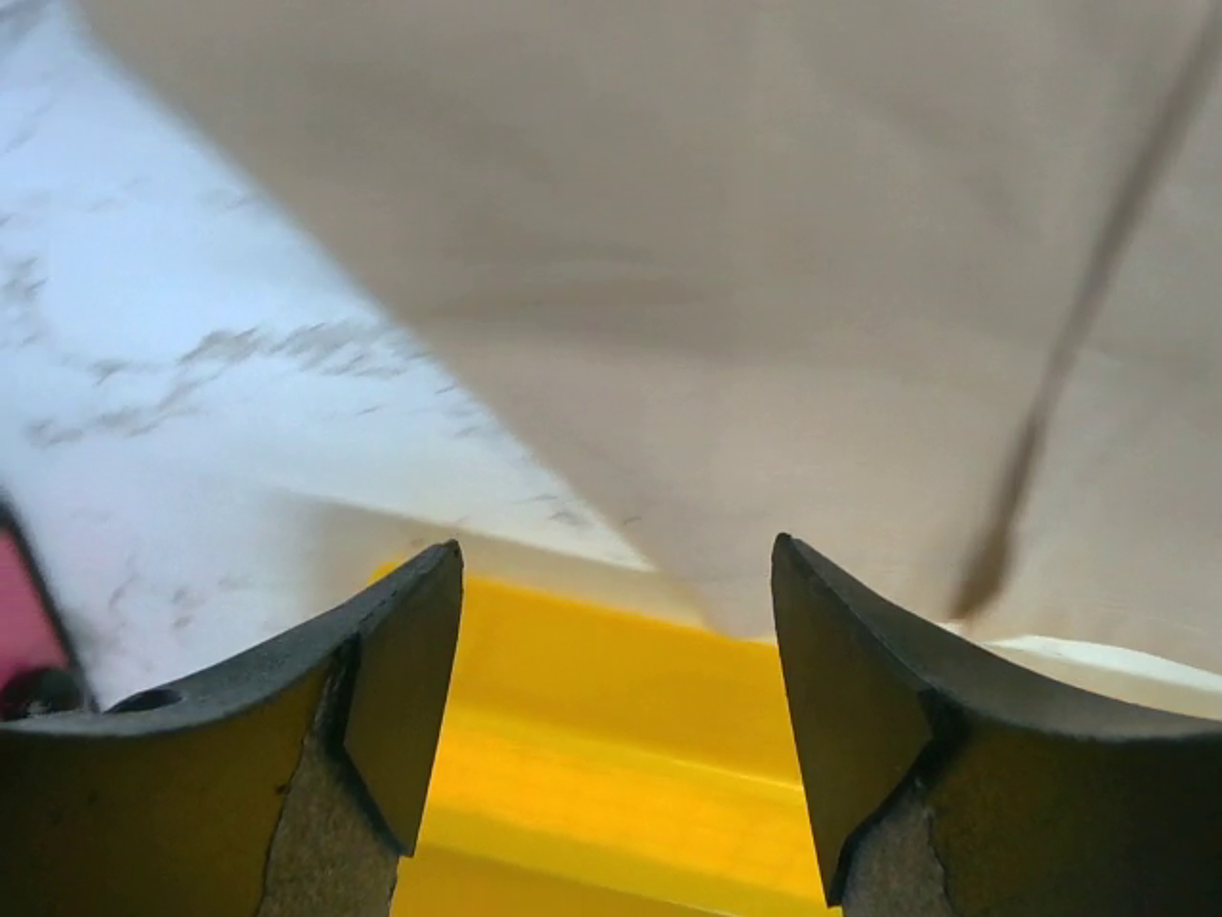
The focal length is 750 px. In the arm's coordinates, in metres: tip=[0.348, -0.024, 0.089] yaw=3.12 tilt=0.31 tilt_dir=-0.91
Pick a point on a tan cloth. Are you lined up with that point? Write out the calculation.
Tan cloth: at (764, 249)
Going straight down, the gripper lands at: (670, 365)
Offset right in the image ≈ 0.023 m
Offset up in the image ≈ 0.036 m
Image right, in the arm's axes = (cos(yaw), sin(yaw)) = (cos(3.12), sin(3.12)) = (-1.000, 0.022)
Image up, in the arm's axes = (-sin(yaw), cos(yaw)) = (-0.022, -1.000)
Move = offset right × image right + offset up × image up = 0.023 × (-1.000, 0.022) + 0.036 × (-0.022, -1.000) = (-0.024, -0.035) m
New position = tip + move = (0.348, -0.024) + (-0.024, -0.035) = (0.324, -0.059) m
Distance to move = √((-0.024)² + (-0.035)²) = 0.042 m
Lined up (within 0.02 m)? 0.042 ≥ 0.02, so no
